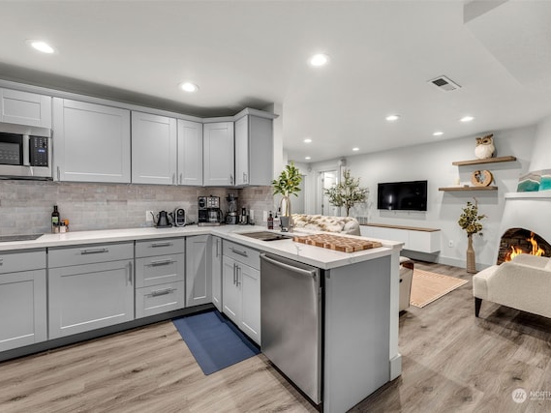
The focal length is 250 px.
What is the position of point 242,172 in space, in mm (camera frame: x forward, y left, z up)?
(3019, 400, 409)

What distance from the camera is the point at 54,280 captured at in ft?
6.87

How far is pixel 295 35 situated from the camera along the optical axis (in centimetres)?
177

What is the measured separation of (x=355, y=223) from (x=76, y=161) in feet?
11.1

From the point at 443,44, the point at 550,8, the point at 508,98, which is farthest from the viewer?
the point at 508,98

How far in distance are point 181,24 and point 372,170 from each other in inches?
218

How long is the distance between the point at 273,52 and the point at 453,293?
3784 mm

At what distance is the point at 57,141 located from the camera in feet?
7.79

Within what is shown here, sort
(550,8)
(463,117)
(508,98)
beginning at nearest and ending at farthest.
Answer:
(550,8) → (508,98) → (463,117)

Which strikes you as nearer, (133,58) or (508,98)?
(133,58)

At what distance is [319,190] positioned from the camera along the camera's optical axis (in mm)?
8033

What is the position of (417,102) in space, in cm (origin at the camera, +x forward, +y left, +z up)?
(303, -171, 126)

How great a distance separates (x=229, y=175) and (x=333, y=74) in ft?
5.25

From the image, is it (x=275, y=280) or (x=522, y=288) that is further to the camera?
(x=522, y=288)

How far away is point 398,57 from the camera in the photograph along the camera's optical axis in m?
2.06

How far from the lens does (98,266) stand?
226 centimetres

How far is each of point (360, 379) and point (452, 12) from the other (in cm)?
237

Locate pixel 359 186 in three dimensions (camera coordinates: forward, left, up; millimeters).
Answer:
(6554, -2195, 530)

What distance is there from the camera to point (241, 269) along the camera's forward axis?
89.8 inches

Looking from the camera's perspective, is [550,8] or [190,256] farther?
[190,256]

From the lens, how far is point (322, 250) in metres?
1.73

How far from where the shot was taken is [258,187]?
334 cm

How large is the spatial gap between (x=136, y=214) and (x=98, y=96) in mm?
1376
